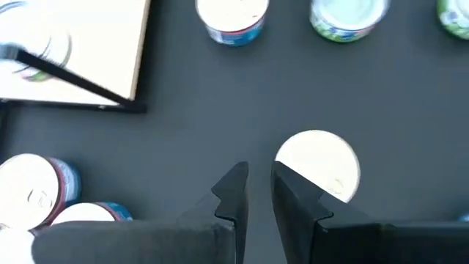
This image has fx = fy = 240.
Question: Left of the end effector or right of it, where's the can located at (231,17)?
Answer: left

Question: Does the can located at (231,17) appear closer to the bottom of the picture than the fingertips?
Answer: no

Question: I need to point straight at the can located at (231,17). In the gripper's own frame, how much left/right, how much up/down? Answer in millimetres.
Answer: 16 mm to the left and 89 mm up

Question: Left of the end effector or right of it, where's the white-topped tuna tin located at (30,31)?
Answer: left

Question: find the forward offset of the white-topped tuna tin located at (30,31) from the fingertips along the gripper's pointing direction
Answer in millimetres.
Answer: roughly 180 mm

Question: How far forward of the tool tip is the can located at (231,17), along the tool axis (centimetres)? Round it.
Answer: roughly 21 cm

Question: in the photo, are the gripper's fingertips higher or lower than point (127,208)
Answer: higher

